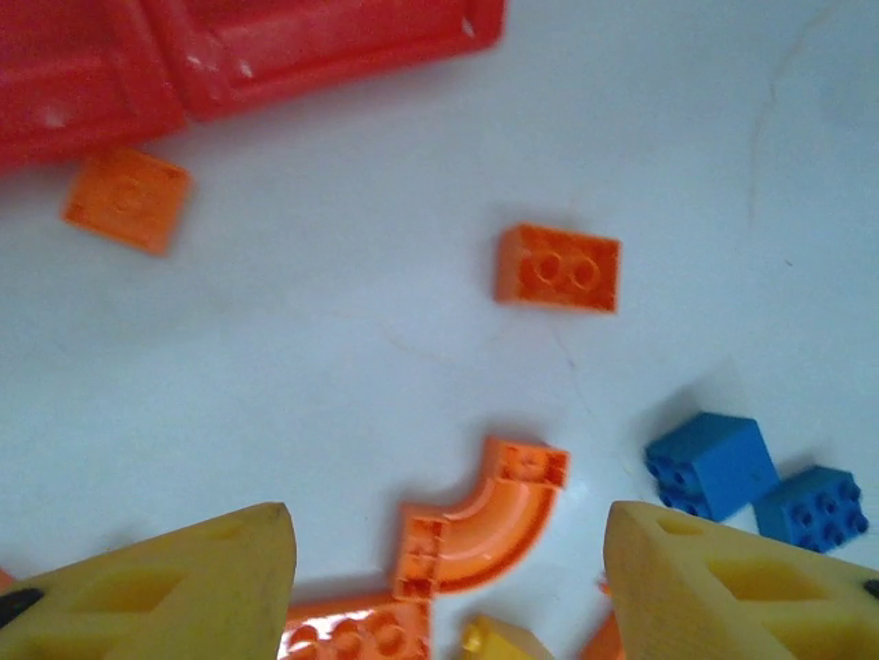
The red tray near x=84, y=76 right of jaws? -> no
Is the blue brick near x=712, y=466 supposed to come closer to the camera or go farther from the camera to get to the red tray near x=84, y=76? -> closer
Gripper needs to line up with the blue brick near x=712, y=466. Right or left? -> right
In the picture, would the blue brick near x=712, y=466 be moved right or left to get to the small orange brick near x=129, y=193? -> left
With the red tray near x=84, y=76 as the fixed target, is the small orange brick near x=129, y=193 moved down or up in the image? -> up
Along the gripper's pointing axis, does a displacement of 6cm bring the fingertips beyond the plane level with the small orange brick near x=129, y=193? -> no
